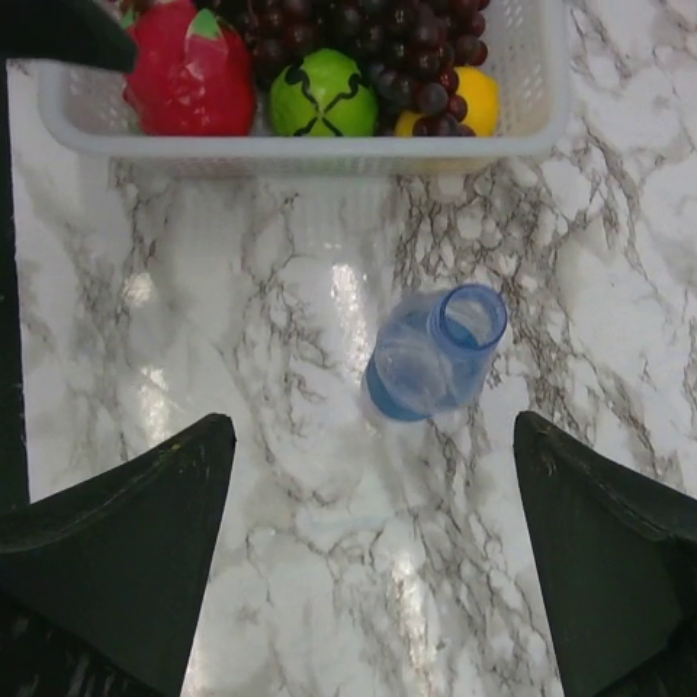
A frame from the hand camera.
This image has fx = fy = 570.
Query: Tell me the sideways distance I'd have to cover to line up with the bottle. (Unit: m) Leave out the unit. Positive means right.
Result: 0.026
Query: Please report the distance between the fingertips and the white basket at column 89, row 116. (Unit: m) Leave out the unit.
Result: 0.354
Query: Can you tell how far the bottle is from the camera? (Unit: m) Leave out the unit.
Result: 0.255
